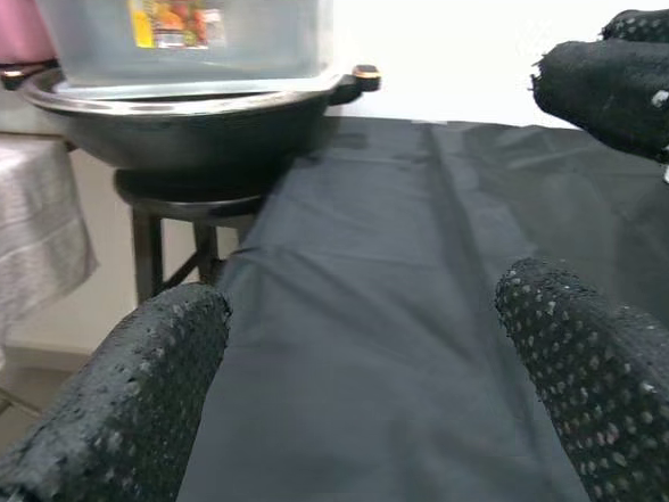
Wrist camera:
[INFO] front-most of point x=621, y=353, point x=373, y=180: point x=621, y=353
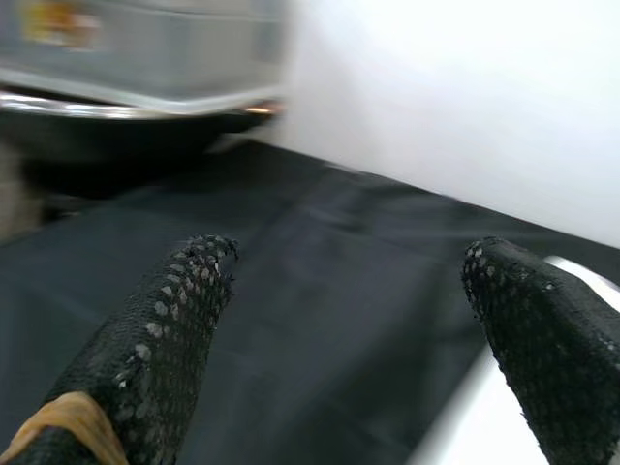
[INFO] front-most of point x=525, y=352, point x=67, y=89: point x=525, y=352
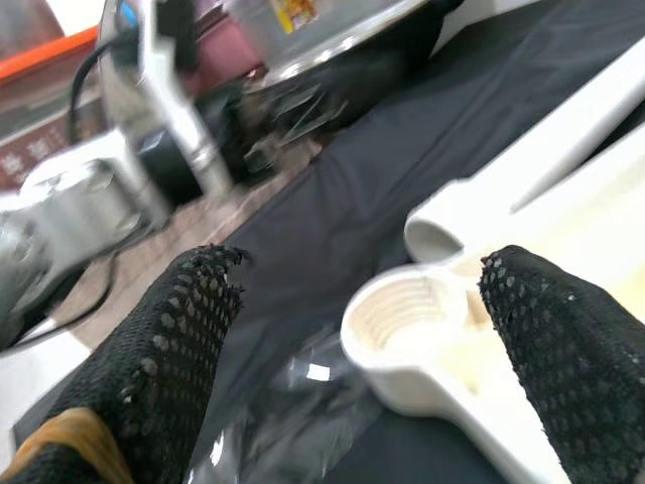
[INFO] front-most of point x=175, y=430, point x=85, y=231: point x=175, y=430
